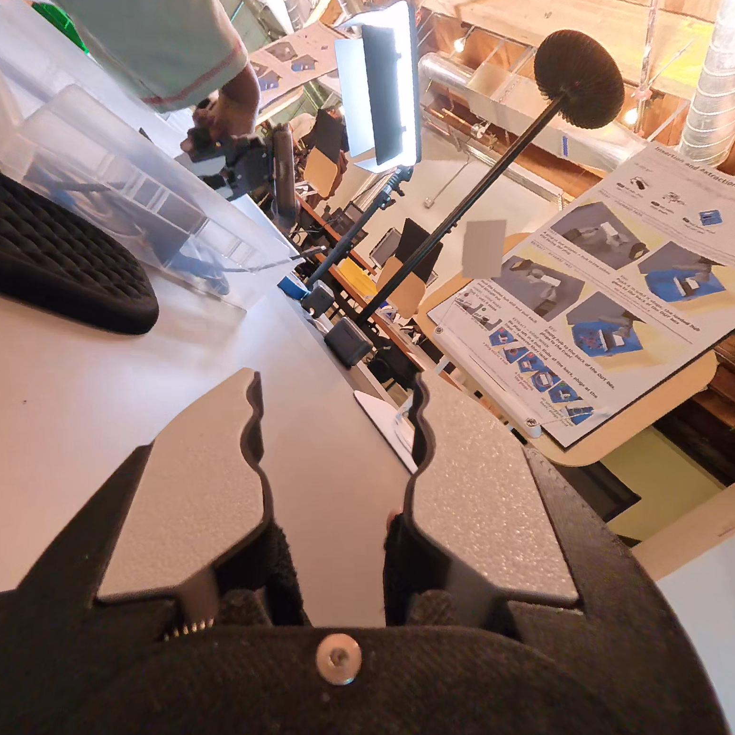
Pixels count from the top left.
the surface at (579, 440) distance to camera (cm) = 49
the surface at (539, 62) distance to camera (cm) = 170
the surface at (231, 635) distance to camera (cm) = 5
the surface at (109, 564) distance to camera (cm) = 6
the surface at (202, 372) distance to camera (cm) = 31
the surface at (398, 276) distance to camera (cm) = 183
